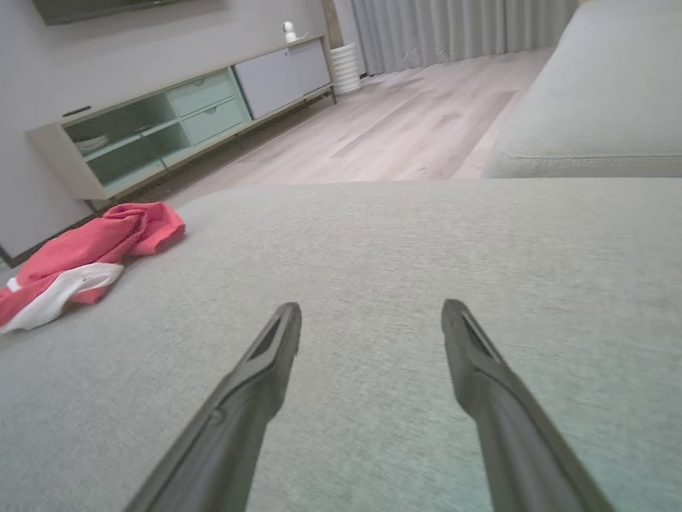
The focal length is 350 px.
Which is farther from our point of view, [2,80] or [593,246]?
[2,80]

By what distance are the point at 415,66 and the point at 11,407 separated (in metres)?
3.908

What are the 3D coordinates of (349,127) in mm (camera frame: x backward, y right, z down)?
(-2215, 58, -782)

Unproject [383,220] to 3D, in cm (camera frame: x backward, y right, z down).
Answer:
(-30.7, 3.7, -3.0)

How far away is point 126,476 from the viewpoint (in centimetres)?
17.7

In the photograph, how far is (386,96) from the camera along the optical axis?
2698 millimetres

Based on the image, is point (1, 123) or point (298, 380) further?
point (1, 123)

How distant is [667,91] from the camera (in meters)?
0.436

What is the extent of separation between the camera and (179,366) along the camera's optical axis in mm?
227

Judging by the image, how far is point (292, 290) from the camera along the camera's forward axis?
0.255 meters

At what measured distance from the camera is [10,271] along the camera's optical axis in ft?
5.567

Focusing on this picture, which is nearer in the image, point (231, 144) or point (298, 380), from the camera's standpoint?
point (298, 380)

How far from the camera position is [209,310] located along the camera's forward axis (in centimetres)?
26.7

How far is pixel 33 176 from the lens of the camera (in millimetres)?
1761

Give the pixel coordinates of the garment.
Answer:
(79, 267)

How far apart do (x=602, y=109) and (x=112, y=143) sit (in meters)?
2.008

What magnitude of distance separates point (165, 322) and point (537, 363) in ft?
0.837

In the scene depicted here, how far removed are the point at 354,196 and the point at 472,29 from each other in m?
3.477
